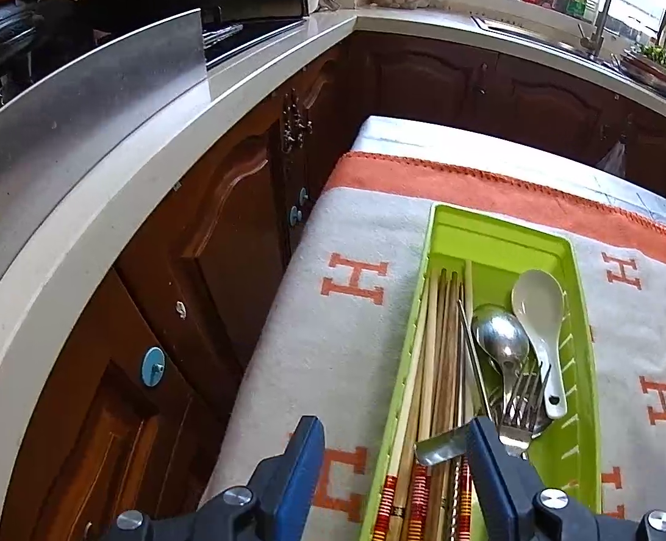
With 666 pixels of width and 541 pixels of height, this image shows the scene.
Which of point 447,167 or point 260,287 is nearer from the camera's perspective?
point 447,167

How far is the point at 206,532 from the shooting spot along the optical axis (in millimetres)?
61

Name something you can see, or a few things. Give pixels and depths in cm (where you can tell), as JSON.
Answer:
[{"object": "fork", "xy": [518, 413], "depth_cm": 18.7}, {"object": "metal spoon", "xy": [502, 337], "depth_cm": 22.9}, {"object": "white counter", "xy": [57, 285]}, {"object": "lime green utensil tray", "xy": [585, 346], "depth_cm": 18.8}, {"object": "white ceramic spoon", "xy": [542, 304], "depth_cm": 24.9}]

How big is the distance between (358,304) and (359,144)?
0.26 meters

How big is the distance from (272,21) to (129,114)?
551mm

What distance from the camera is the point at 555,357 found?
21.1 centimetres

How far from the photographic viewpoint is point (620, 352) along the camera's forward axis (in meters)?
0.23

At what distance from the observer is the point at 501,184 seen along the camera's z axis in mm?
387

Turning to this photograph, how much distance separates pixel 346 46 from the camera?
79.8cm

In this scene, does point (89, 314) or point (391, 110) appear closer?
point (89, 314)

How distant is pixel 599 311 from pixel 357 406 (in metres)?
0.23

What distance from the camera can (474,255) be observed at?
0.956ft

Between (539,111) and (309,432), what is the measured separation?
0.99 metres

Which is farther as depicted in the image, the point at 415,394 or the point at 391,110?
the point at 391,110

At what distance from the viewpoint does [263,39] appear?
20.14 inches

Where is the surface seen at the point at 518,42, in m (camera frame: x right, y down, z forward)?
(0.402, -0.567, 0.692)

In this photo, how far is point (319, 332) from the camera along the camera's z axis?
251mm

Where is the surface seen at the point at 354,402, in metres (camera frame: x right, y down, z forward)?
(0.012, 0.079, 0.215)
